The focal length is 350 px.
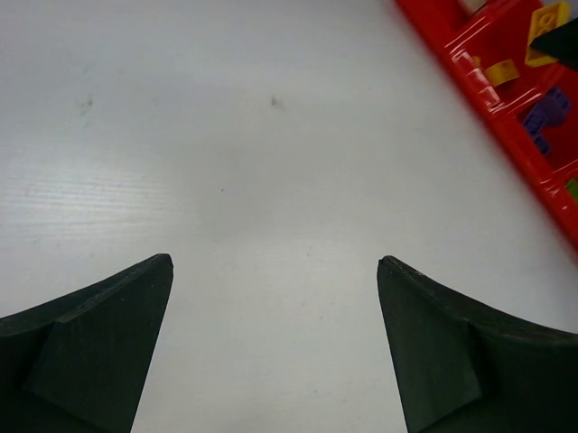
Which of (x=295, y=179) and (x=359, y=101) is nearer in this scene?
(x=295, y=179)

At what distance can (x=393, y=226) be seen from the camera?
432 millimetres

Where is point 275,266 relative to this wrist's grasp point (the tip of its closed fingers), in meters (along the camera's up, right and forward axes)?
(-0.029, -0.005, 0.216)

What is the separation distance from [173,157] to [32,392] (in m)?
0.304

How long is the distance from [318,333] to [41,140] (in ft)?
1.048

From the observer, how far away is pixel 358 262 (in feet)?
1.322

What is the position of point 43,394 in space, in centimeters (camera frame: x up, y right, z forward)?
(-3.5, -4.9, 7.1)

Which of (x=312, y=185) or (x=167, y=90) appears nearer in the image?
(x=167, y=90)

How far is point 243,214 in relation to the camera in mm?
364

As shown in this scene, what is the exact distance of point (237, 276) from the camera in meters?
0.349

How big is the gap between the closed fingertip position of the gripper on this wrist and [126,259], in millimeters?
215

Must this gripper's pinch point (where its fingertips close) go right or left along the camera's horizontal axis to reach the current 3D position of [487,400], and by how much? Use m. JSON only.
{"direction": "right", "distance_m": 0.045}

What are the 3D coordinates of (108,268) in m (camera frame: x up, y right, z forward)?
(-0.041, -0.155, 0.308)

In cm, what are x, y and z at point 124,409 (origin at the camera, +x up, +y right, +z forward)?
(-5.7, -4.9, 10.6)

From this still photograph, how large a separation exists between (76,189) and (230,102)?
0.586ft

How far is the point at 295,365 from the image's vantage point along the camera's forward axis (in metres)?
0.352

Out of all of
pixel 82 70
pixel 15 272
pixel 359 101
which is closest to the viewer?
pixel 15 272

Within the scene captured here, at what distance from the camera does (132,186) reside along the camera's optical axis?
330 mm

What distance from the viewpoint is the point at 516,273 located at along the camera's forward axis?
0.494 metres

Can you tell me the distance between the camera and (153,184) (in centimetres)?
33.7

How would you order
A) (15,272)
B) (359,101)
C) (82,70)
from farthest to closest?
(359,101) → (82,70) → (15,272)

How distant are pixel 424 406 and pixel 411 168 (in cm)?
40.5

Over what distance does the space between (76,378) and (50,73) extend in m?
0.343

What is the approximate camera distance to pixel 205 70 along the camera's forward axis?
1.254 ft

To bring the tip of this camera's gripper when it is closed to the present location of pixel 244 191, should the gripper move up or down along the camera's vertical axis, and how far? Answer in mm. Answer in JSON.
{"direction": "up", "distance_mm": 49}

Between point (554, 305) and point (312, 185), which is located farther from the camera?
point (554, 305)

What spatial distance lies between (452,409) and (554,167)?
56.4cm
